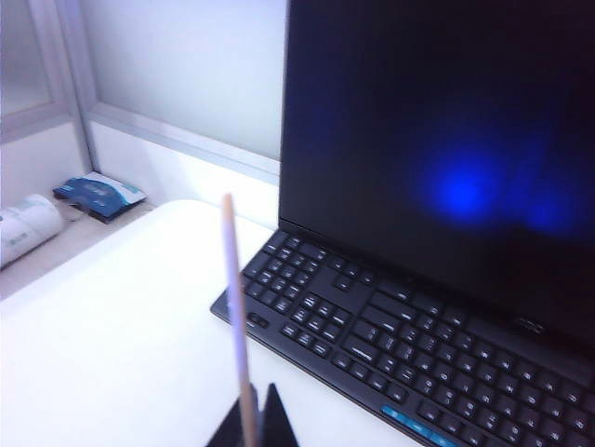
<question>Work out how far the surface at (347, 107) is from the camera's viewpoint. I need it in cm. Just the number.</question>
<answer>38.7</answer>
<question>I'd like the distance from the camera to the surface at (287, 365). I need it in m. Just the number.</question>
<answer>0.439</answer>
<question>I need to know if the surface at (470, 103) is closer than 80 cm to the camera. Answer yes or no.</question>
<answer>yes</answer>
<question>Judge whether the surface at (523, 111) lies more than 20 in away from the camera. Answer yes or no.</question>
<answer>no</answer>
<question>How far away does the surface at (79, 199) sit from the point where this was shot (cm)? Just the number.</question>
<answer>72.0</answer>
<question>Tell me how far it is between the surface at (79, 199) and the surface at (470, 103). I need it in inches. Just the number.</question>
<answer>25.3</answer>
